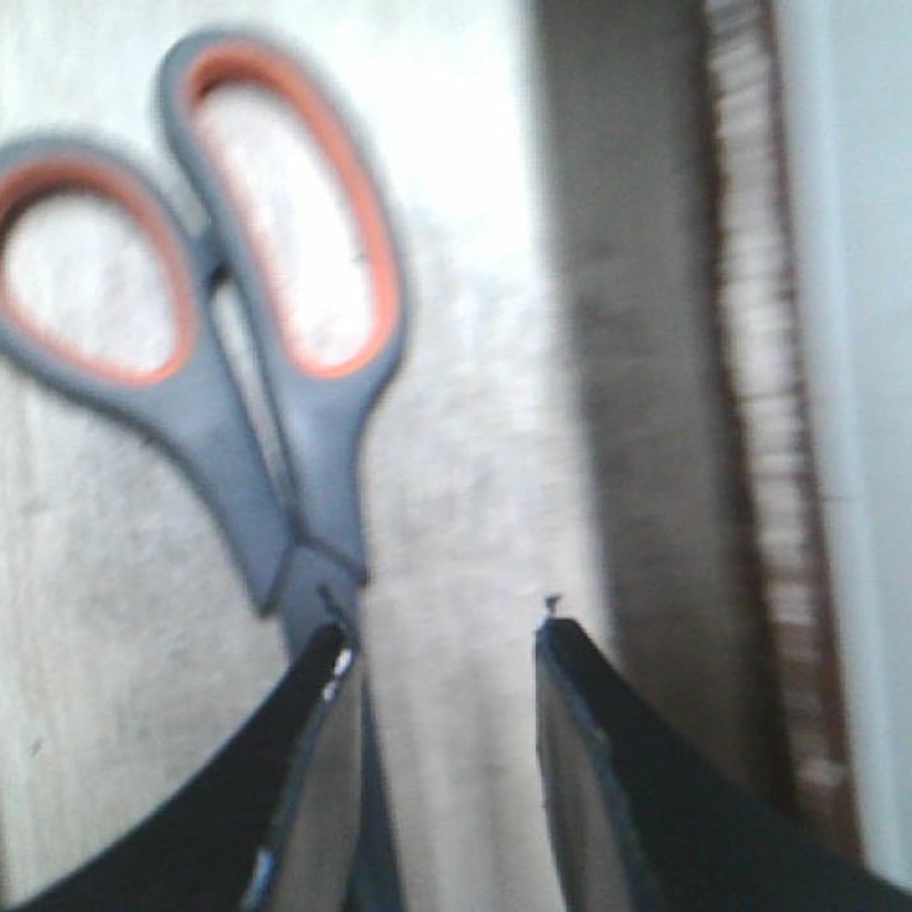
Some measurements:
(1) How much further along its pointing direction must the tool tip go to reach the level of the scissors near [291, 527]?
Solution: 6.6 centimeters.
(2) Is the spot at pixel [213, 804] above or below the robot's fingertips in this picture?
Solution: Below.
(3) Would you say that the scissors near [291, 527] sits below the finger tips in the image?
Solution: No.
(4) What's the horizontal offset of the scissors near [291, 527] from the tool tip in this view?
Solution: Left: 3.3 centimeters.
